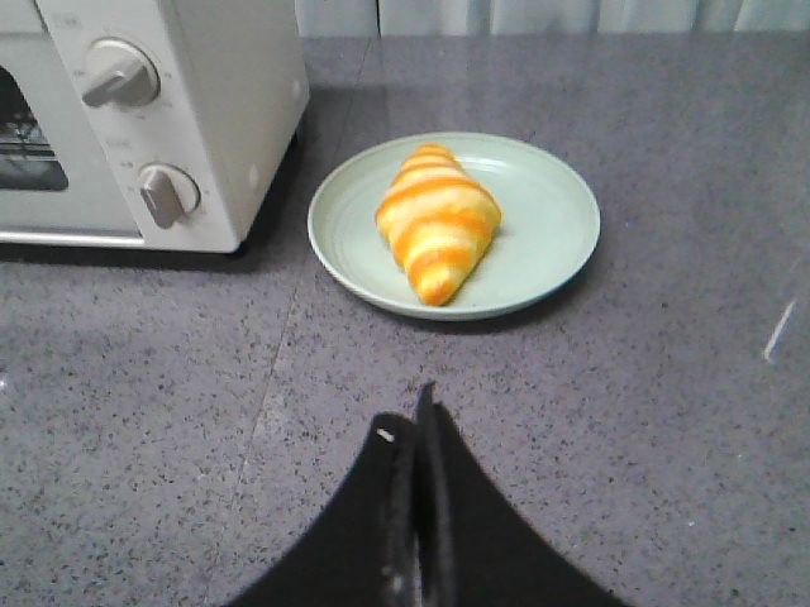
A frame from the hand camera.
By my estimate, the bread near x=437, y=218 is 0.392m from the camera.
In reality, the bread near x=437, y=218 is 0.073m wide.
In camera coordinates, the plate near x=547, y=237 has a depth of 0.428m.
